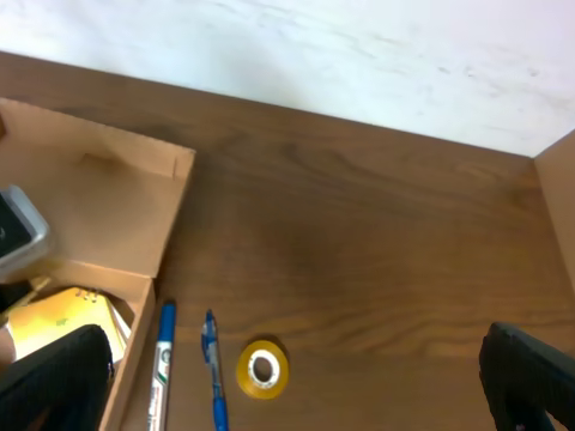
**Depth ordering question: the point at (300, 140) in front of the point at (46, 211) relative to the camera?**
no

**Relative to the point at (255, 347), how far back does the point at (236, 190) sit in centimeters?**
about 9.2cm

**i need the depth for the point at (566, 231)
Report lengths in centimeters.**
about 61.2cm

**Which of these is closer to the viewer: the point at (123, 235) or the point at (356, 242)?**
the point at (123, 235)

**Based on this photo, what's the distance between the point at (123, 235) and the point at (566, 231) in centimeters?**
about 64.9cm

